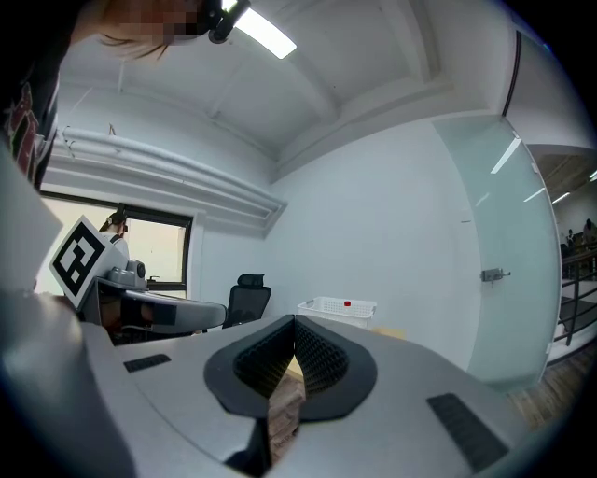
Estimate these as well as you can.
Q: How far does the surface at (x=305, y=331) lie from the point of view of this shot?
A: 9 centimetres
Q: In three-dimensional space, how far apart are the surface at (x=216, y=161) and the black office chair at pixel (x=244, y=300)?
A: 184 centimetres
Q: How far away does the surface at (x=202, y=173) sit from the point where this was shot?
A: 114 centimetres
